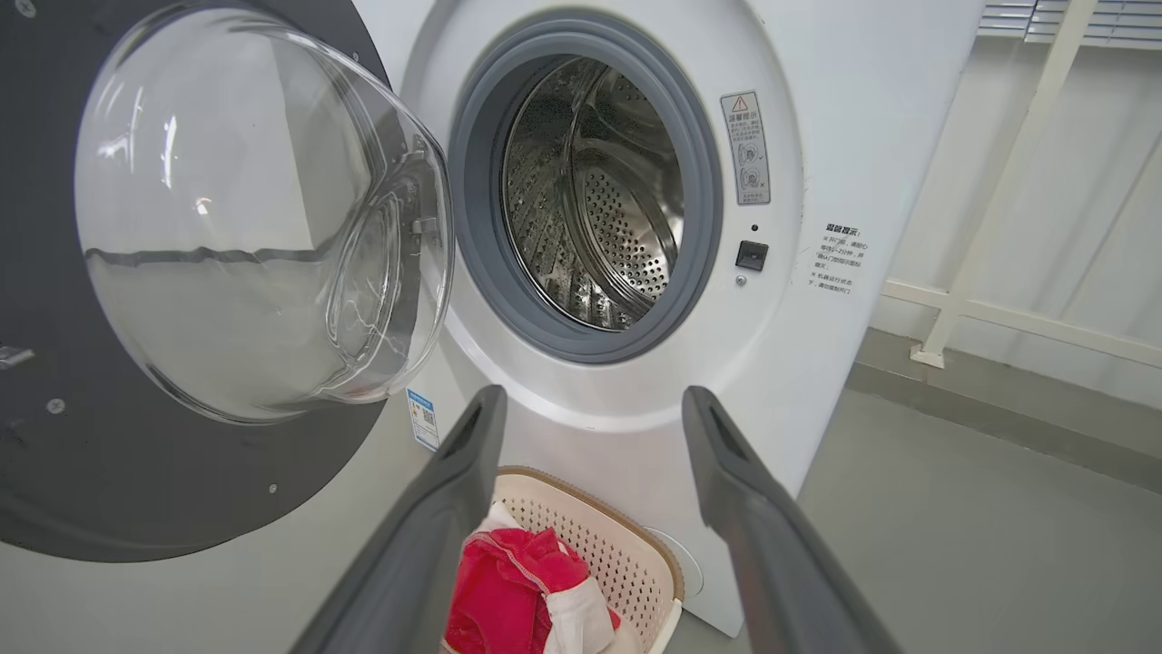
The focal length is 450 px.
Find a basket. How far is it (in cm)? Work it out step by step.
Position in the image: (631, 561)
Edges: (526, 468), (676, 623)
Apparent size = √((676 − 526)² + (623 − 468)²) = 216 px
True size ≈ 24.2 cm
Depth = focal length × true size / apparent size = 450 × 24.2 / 216 = 50.4 cm
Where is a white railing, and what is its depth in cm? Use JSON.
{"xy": [954, 305], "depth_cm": 91.0}
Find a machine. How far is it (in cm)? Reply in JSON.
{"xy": [647, 160], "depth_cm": 69.1}
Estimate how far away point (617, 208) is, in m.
0.753
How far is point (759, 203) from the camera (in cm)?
34.3
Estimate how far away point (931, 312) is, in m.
0.983
